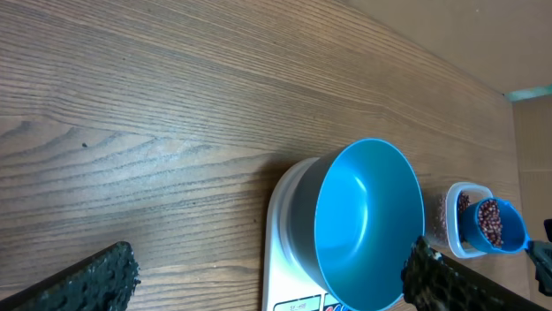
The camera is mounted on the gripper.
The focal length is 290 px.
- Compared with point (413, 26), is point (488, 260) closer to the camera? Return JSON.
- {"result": false}
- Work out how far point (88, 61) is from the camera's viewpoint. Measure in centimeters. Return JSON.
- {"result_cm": 24.4}
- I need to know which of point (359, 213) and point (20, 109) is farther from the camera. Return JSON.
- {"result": "point (359, 213)"}
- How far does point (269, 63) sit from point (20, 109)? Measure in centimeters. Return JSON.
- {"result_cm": 24.4}
